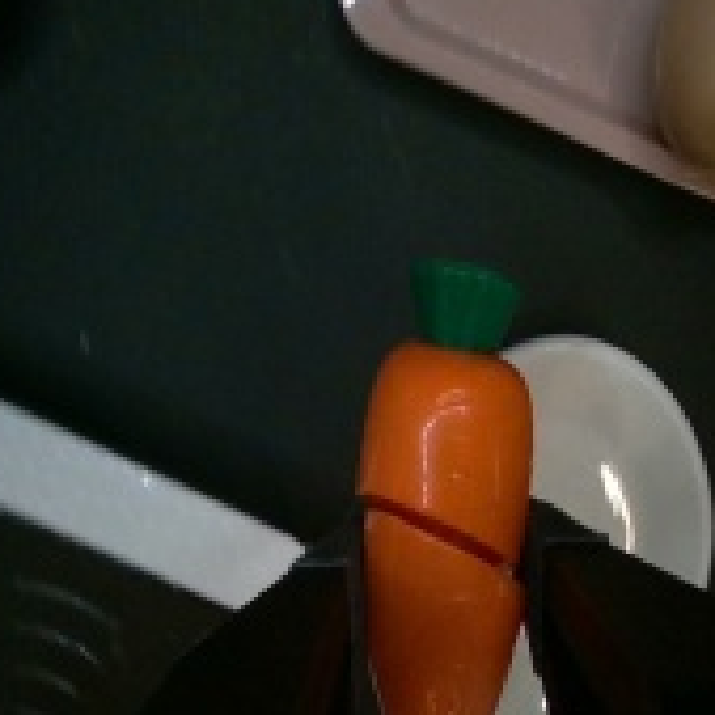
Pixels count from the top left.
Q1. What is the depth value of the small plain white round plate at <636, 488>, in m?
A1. 0.214 meters, roughly.

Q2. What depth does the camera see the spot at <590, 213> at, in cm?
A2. It's about 21.0 centimeters away.

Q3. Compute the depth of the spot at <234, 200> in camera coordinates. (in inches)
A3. Close to 8.6 inches.

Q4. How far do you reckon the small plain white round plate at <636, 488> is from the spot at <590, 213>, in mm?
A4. I'd say 70 millimeters.

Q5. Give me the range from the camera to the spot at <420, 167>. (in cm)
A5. I'd say 21.4 centimeters.

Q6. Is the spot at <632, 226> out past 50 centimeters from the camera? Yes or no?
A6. no

